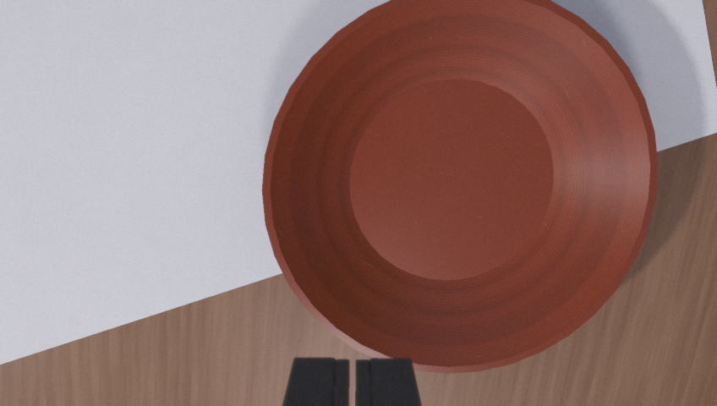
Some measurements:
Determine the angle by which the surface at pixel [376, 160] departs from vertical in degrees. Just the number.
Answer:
90
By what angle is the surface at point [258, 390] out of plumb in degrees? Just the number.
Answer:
90
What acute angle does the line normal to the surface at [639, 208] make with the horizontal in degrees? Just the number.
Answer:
55
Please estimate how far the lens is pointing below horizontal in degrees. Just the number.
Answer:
76
